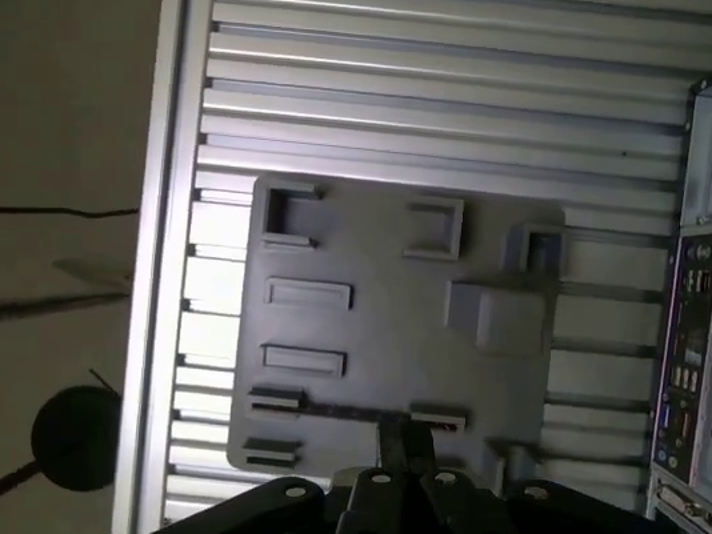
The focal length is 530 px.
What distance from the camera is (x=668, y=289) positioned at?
1.197 feet

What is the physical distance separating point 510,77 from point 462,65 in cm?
3.5

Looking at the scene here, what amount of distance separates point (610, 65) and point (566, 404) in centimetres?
24.0

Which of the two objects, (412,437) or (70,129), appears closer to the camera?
(412,437)

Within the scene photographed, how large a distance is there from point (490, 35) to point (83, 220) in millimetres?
1081

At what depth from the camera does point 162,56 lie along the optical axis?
1.231ft

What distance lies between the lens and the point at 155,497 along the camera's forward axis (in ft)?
1.22

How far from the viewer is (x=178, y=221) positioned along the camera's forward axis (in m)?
0.38

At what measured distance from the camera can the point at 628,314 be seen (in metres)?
0.37

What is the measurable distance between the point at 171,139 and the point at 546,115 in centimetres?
26.6

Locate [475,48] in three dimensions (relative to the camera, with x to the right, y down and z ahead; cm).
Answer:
(8.4, -15.3, 37.1)

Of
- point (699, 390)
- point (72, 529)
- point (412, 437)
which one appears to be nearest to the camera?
point (412, 437)

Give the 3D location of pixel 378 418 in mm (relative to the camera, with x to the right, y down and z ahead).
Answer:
(15, 105, 360)

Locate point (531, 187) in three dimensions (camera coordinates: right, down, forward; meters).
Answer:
(0.123, -0.056, 0.369)

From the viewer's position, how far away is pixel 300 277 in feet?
1.20

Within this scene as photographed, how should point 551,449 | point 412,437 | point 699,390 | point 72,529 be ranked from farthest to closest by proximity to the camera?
point 72,529, point 551,449, point 699,390, point 412,437

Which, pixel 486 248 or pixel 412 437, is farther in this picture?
pixel 486 248

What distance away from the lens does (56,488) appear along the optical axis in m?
1.19

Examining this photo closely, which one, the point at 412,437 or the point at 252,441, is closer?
the point at 412,437

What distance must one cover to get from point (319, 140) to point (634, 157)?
22.1cm

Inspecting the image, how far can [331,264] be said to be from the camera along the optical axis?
14.39 inches

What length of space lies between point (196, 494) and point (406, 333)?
0.624 feet

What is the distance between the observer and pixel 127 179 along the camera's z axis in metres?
1.18
